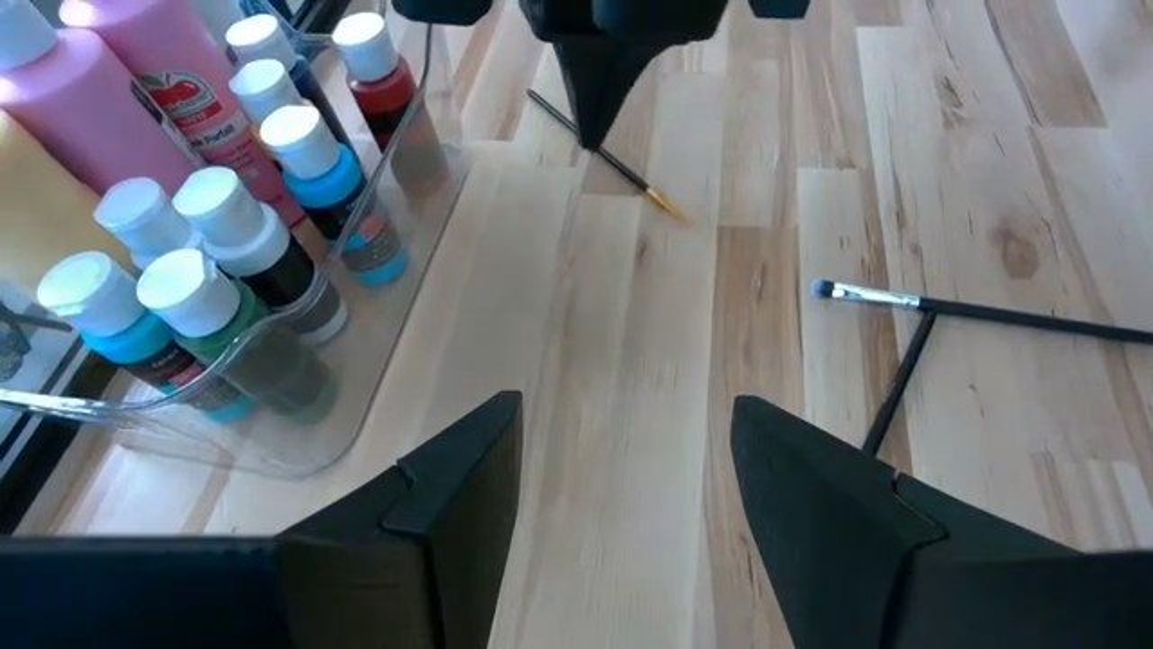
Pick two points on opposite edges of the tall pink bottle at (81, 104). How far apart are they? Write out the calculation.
Actual size ~ 4.4 cm
Edges: (44, 144), (120, 63)
Size in pixels = sqrt((120 - 44)**2 + (144 - 63)**2) = 111 px
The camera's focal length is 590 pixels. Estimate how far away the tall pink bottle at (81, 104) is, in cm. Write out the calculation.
Distance from the camera = focal length * actual size / size in pixels = 590 * 4.4 / 111 = 23.4 cm
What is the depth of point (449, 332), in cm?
30.9
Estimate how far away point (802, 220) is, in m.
0.32
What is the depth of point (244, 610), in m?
0.04
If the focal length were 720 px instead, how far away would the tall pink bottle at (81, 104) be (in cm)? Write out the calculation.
Distance from the camera = focal length * actual size / size in pixels = 720 * 4.4 / 111 = 28.5 cm
